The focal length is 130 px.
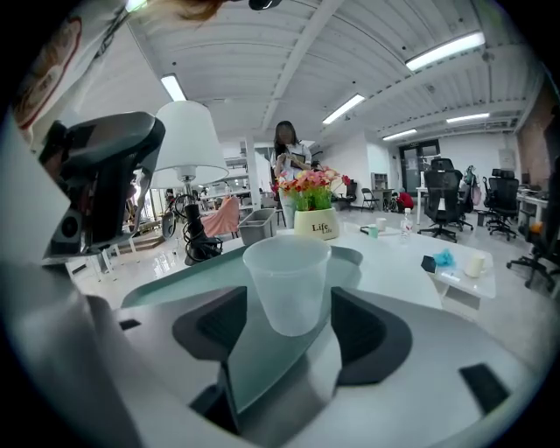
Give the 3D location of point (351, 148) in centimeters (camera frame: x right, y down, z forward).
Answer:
(253.1, -291.1, 439.7)

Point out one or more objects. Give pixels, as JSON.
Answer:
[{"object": "clear cup", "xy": [286, 279]}]

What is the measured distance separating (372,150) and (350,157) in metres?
0.873

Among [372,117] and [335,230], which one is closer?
[335,230]

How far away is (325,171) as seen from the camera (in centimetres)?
31.1

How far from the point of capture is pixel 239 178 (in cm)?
360.8

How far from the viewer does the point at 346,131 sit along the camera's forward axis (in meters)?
4.030

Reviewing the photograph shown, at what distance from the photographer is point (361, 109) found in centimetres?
254.8

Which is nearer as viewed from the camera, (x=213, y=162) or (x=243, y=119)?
(x=213, y=162)

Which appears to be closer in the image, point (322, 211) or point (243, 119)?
point (322, 211)

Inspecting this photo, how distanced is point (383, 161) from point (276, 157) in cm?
513.9

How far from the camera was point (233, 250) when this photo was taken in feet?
0.901

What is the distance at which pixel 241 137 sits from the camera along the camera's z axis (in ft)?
11.614

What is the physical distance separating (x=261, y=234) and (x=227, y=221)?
80.33 inches

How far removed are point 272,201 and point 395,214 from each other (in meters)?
3.571

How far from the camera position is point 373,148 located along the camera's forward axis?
398.4cm

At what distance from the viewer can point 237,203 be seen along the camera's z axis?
7.469 feet

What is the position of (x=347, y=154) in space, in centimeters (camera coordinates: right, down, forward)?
(245.6, -274.0, 460.7)
